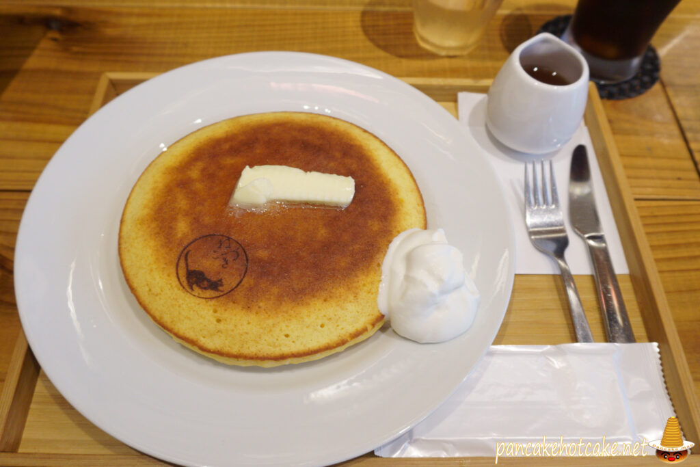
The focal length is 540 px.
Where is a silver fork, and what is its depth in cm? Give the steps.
Location: (552, 236)
Edges: (532, 163), (585, 341)
Span in the image = sqrt((585 - 532)^2 + (341 - 163)^2) = 186 px
Real span: about 10.9 cm
Depth = focal length * real span / span in the image = 540 * 10.9 / 186 = 31.6 cm
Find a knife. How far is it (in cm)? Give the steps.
Location: (597, 248)
Edges: (573, 151), (622, 342)
Span in the image = sqrt((622 - 573)^2 + (342 - 151)^2) = 197 px
Real span: about 11.4 cm
Depth = focal length * real span / span in the image = 540 * 11.4 / 197 = 31.2 cm
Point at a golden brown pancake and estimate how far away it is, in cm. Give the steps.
Location: (270, 249)
Edges: (125, 273), (421, 202)
Span in the image = sqrt((421 - 125)^2 + (273 - 202)^2) = 304 px
Real span: about 15.4 cm
Depth = focal length * real span / span in the image = 540 * 15.4 / 304 = 27.4 cm
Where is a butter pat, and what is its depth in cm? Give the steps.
Location: (291, 187)
Edges: (236, 186), (354, 187)
Span in the image = sqrt((354 - 236)^2 + (187 - 186)^2) = 118 px
Real span: about 6.1 cm
Depth = focal length * real span / span in the image = 540 * 6.1 / 118 = 27.9 cm
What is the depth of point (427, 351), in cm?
26.3
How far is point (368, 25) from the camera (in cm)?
43.5
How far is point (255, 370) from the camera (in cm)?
26.5
